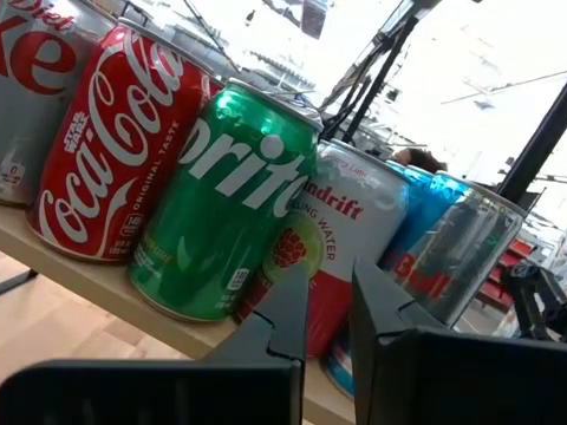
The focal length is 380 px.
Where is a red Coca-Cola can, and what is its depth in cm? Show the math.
Pixel: (117, 141)
Edges: (62, 249), (167, 43)
Size in pixels = sqrt((167 - 62)^2 + (249 - 43)^2) = 231 px
Physical size ≈ 11.8 cm
Distance from the camera = focal length * physical size / size in pixels = 380 * 11.8 / 231 = 19.4 cm
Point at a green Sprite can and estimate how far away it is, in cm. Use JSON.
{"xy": [229, 202], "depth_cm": 18.6}
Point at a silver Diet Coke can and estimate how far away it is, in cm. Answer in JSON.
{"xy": [5, 82], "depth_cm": 19.5}
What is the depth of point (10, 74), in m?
0.194
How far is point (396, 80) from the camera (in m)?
4.650
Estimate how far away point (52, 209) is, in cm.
19.6
